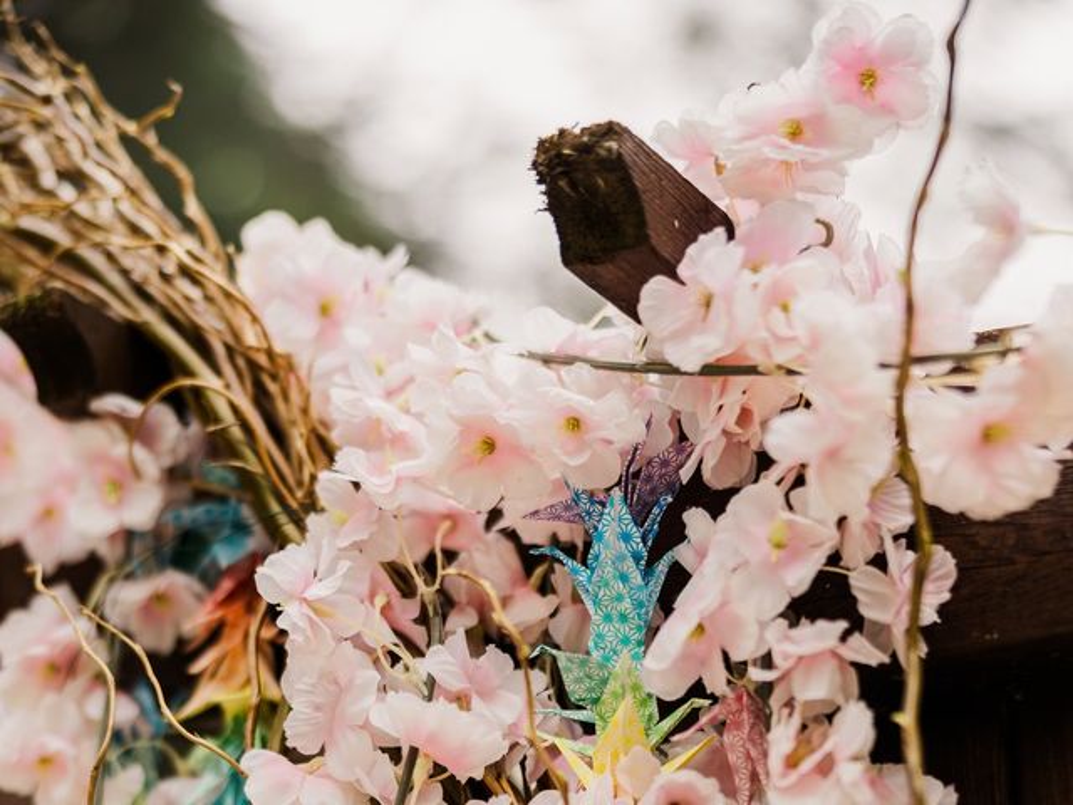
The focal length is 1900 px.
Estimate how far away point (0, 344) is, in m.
1.002
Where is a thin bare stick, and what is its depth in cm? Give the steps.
Position in the image: (755, 368)
Edges: (520, 354), (1020, 347)
Size in the image = sqrt((1020 - 520)^2 + (354 - 347)^2) = 500 px
Physical size: about 16.0 cm
Distance from the camera = focal length * physical size / size in the image = 1900 * 16.0 / 500 = 60.8 cm
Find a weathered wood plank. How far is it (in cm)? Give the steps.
Position in the image: (619, 208)
Edges: (552, 135), (673, 272)
Size in the image = sqrt((673 - 552)^2 + (272 - 135)^2) = 183 px
Physical size: about 6.5 cm
Distance from the camera = focal length * physical size / size in the image = 1900 * 6.5 / 183 = 67.5 cm
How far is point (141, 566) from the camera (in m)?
0.986
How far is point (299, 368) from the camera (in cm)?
95.9
